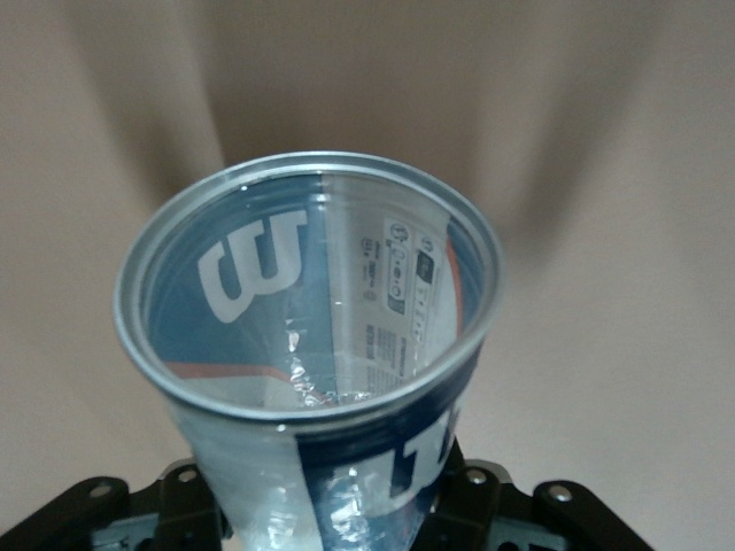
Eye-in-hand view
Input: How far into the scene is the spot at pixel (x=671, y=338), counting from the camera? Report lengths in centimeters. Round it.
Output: 18 cm
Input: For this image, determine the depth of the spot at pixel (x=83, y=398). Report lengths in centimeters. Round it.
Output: 21 cm
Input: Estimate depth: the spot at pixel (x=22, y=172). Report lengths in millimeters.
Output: 136 mm
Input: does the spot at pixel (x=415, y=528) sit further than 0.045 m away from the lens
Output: Yes
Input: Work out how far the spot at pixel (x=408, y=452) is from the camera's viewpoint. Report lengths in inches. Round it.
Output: 3 in
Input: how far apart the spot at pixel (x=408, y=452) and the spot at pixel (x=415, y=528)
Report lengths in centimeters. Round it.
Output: 4 cm
